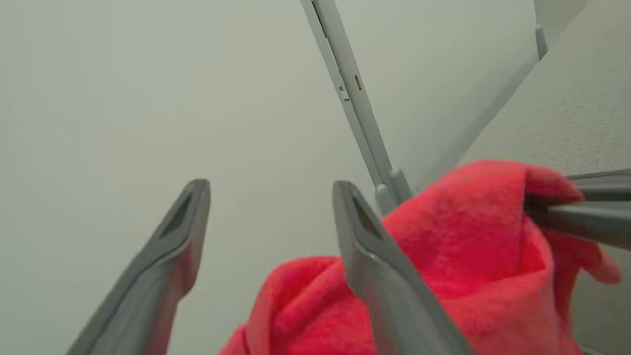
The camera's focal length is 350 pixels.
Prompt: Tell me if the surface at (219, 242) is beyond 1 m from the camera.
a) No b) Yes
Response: a

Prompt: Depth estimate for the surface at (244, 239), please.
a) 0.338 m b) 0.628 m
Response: b

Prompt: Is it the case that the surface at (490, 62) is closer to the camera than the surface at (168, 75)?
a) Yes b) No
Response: b

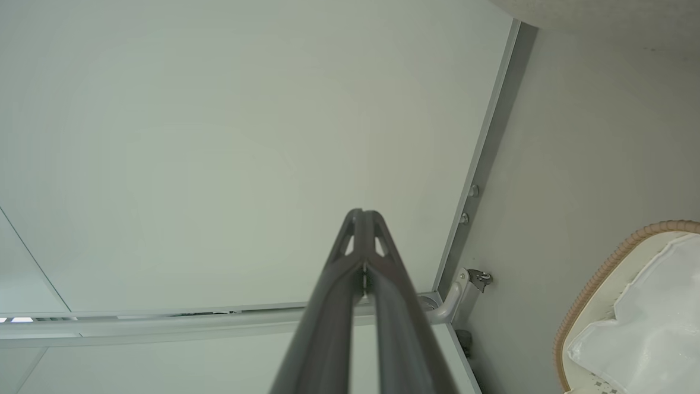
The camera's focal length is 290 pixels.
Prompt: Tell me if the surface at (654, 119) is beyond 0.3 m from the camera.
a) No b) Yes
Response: b

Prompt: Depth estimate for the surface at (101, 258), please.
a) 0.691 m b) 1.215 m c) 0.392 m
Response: a

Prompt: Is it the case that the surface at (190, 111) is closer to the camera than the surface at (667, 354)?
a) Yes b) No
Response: b

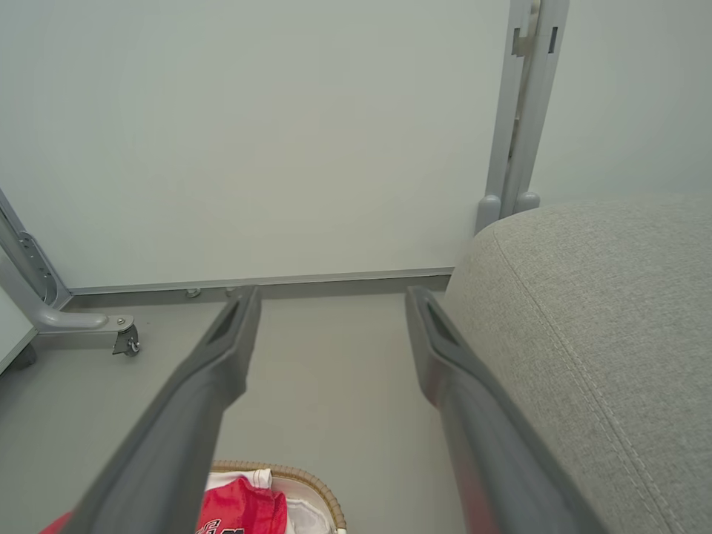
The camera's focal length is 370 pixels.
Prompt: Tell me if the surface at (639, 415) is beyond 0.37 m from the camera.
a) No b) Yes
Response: a

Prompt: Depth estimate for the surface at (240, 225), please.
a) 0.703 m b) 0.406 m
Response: a

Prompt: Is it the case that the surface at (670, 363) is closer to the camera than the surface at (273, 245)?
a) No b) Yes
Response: b

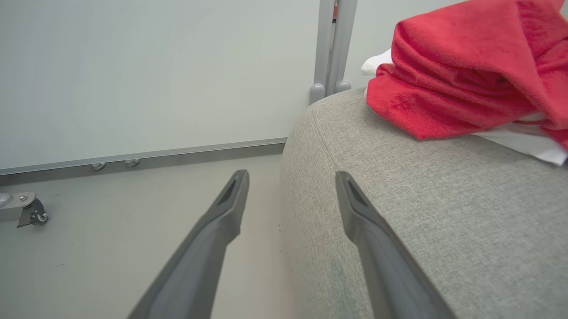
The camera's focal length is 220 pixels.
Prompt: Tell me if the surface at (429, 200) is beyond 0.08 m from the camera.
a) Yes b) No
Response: a

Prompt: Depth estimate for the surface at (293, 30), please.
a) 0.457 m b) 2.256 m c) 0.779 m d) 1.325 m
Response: a

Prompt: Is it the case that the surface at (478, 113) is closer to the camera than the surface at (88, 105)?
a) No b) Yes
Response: b

